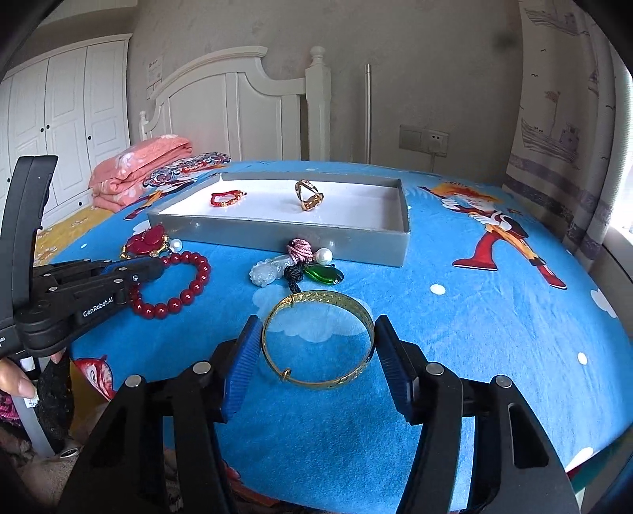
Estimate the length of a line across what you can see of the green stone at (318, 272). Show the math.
Physical span ≈ 3.1 cm
Opposite edges: (304, 271), (343, 276)
Apparent span = √((343 − 304)² + (276 − 271)²) = 39 px
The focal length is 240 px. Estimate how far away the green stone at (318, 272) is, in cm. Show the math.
Depth = focal length × physical span ÷ apparent span = 240 × 3.1 ÷ 39 = 19.1 cm
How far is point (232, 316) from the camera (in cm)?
15.5
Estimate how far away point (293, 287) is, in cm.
17.2
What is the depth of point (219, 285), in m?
0.182
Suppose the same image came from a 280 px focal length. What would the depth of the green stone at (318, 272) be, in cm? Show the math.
Depth = focal length × physical span ÷ apparent span = 280 × 3.1 ÷ 39 = 22.3 cm
